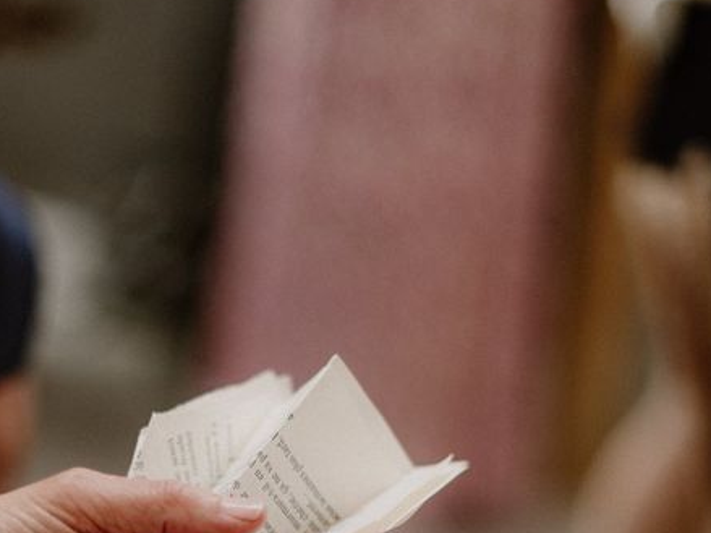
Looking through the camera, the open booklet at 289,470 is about 65.7 cm away.
